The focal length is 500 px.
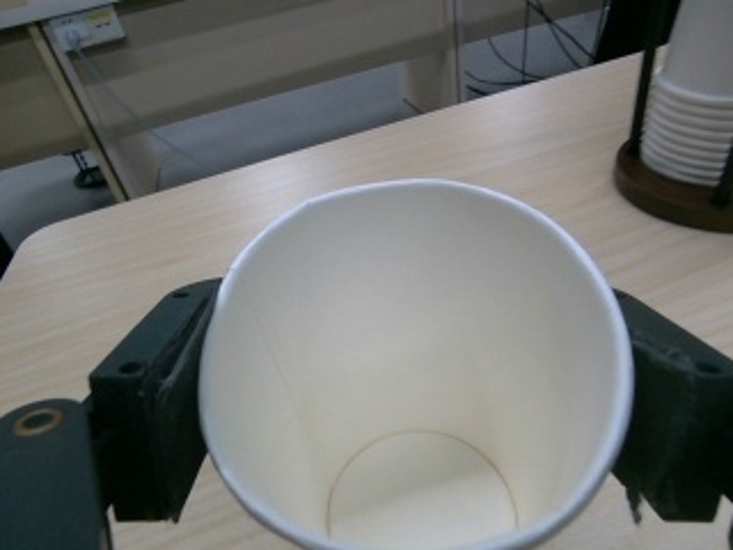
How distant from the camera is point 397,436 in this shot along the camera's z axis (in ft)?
0.48

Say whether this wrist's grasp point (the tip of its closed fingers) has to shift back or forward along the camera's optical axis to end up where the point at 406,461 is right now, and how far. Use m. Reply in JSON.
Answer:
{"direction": "forward", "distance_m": 0.027}

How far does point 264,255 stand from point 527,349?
0.05 m

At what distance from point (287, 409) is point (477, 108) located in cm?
37.2

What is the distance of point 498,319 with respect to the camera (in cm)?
9.8

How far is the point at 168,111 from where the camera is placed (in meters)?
1.46

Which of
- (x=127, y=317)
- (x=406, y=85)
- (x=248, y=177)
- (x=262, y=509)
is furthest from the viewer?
(x=406, y=85)

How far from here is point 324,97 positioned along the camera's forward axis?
7.410 ft

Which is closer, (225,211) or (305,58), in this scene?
(225,211)

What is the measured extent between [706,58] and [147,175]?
68.70 inches

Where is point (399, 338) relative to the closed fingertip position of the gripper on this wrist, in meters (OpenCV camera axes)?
(0.001, 0.007, 0.001)

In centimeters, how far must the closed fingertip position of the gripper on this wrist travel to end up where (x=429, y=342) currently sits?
1.1

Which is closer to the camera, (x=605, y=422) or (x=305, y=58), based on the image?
(x=605, y=422)

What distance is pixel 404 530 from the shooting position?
0.391 ft

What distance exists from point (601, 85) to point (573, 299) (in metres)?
0.41

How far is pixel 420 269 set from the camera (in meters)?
0.10

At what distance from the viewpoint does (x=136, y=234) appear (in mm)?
333

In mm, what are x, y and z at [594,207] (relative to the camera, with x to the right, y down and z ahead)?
(126, -37, 278)

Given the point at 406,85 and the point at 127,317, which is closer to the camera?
the point at 127,317

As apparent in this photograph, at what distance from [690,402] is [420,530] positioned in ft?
0.25

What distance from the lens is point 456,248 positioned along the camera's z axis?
0.09 meters

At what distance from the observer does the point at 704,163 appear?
24.6cm

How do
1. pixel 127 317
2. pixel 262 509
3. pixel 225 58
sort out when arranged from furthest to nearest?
1. pixel 225 58
2. pixel 127 317
3. pixel 262 509

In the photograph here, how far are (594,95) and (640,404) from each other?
1.296 ft

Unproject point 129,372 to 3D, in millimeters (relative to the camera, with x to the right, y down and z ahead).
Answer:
(-33, 13, 67)

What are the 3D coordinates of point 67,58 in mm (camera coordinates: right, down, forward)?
(-810, -587, 1315)

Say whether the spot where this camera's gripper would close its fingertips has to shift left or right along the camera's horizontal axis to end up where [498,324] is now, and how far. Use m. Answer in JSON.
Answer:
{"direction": "right", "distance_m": 0.019}
